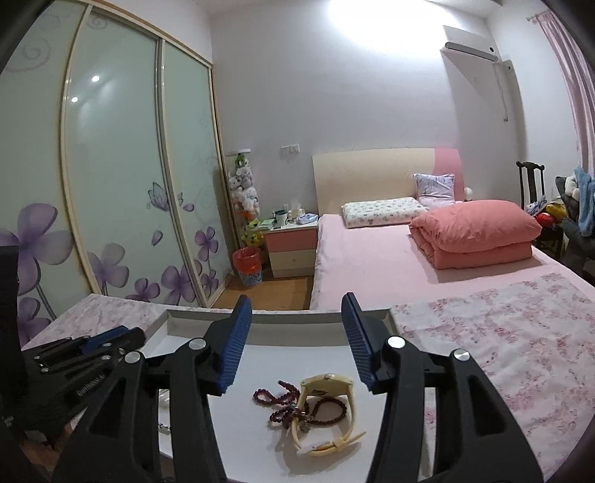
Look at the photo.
<question>Say which is more distant from the camera: the spot at pixel (328, 305) or the spot at pixel (359, 159).</question>
<answer>the spot at pixel (359, 159)</answer>
<question>Say which is more distant from the camera: the spot at pixel (454, 297) or the spot at pixel (391, 176).</question>
<answer>the spot at pixel (391, 176)</answer>
<question>Can you estimate how far the spot at pixel (454, 297) is from the spot at pixel (359, 159)? In meters, please. A rough figure will do.</question>
<answer>around 1.8 metres</answer>
<question>What is the distance between the camera and the spot at pixel (286, 124)? In meters, please. A rough figure will do.</question>
<answer>around 2.0 metres</answer>
<question>So how far away from us is the spot at pixel (466, 156) in this picture? In meters, please. A rough figure will do.</question>
<answer>around 1.8 metres</answer>
<question>What's the camera's distance to the spot at pixel (453, 76)? In meters, please. A rough figure will do.</question>
<answer>around 1.5 metres</answer>
<question>I'd like to know the distance between the spot at pixel (466, 156) and the spot at pixel (328, 305). In meters, please. A rough figure will do.</question>
<answer>around 2.2 metres</answer>
